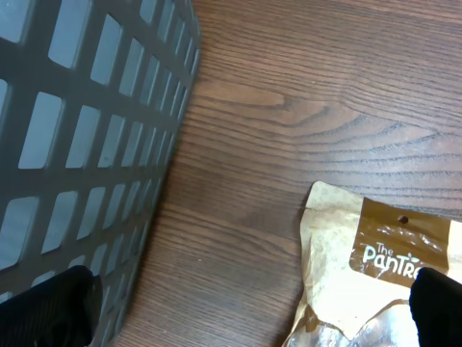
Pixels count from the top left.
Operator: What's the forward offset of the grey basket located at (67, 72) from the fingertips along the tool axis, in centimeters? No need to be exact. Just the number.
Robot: 5
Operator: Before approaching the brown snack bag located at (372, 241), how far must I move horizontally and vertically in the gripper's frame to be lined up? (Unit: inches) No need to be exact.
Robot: right by 4, down by 3
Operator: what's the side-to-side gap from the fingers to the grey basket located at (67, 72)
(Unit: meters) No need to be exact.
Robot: left by 0.06
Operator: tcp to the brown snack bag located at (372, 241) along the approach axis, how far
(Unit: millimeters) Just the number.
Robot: 124
